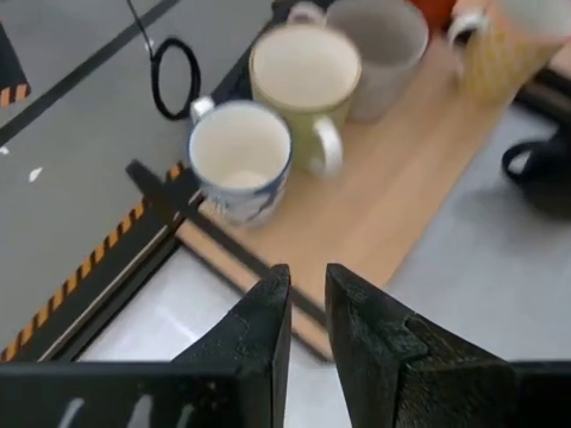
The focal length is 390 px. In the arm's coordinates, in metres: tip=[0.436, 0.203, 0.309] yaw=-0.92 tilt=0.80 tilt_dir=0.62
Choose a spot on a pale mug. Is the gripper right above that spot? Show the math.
Pale mug: pixel (384, 25)
Where the gripper would land: (275, 368)
Gap right in the image: about 0.106 m
Gap up in the image: about 0.315 m
Image right, in the arm's axes = (cos(yaw), sin(yaw)) = (cos(-0.92), sin(-0.92)) = (0.606, -0.796)
Image up, in the arm's axes = (-sin(yaw), cos(yaw)) = (0.796, 0.606)
Move = gap right * image right + gap up * image up = 0.106 * (0.606, -0.796) + 0.315 * (0.796, 0.606) = (0.315, 0.107) m
New position = tip + move = (0.436, 0.203) + (0.315, 0.107) = (0.751, 0.310) m
Length of the move = sqrt(0.315^2 + 0.107^2) = 0.333 m
Lined up (within 0.02 m)? 0.333 >= 0.02, so no
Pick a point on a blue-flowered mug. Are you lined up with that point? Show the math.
Blue-flowered mug: pixel (239, 143)
Where the gripper would land: (275, 368)
Gap right in the image: about -0.033 m
Gap up in the image: about 0.156 m
Image right, in the arm's axes = (cos(yaw), sin(yaw)) = (cos(-0.92), sin(-0.92)) = (0.606, -0.796)
Image up, in the arm's axes = (-sin(yaw), cos(yaw)) = (0.796, 0.606)
Move = gap right * image right + gap up * image up = -0.033 * (0.606, -0.796) + 0.156 * (0.796, 0.606) = (0.104, 0.121) m
New position = tip + move = (0.436, 0.203) + (0.104, 0.121) = (0.540, 0.324) m
Length of the move = sqrt(0.104^2 + 0.121^2) = 0.160 m
Lined up (within 0.02 m)? 0.160 >= 0.02, so no
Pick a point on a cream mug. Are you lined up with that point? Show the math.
Cream mug: pixel (306, 65)
Where the gripper would land: (275, 368)
Gap right in the image: about 0.021 m
Gap up in the image: about 0.224 m
Image right, in the arm's axes = (cos(yaw), sin(yaw)) = (cos(-0.92), sin(-0.92)) = (0.606, -0.796)
Image up, in the arm's axes = (-sin(yaw), cos(yaw)) = (0.796, 0.606)
Move = gap right * image right + gap up * image up = 0.021 * (0.606, -0.796) + 0.224 * (0.796, 0.606) = (0.191, 0.119) m
New position = tip + move = (0.436, 0.203) + (0.191, 0.119) = (0.627, 0.322) m
Length of the move = sqrt(0.191^2 + 0.119^2) = 0.225 m
Lined up (within 0.02 m)? 0.225 >= 0.02, so no
